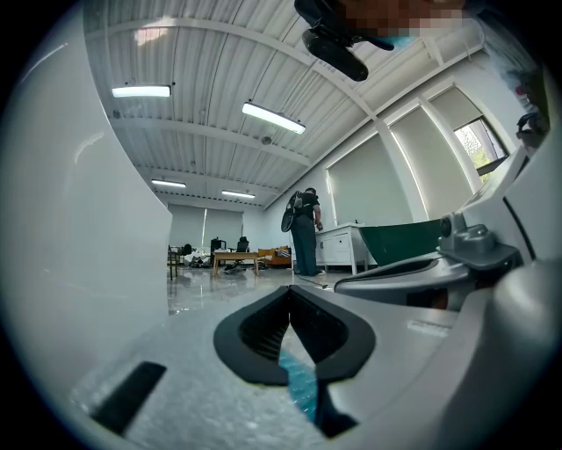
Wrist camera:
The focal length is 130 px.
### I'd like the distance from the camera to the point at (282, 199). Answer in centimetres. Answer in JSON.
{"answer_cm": 515.6}

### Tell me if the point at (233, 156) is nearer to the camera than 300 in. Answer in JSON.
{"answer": true}

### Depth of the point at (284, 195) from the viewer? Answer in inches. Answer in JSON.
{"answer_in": 197.3}

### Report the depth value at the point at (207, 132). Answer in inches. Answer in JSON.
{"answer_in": 85.3}

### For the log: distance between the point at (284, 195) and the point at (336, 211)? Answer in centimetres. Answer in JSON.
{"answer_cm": 244.2}

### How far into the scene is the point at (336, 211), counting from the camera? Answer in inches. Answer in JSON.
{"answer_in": 121.0}

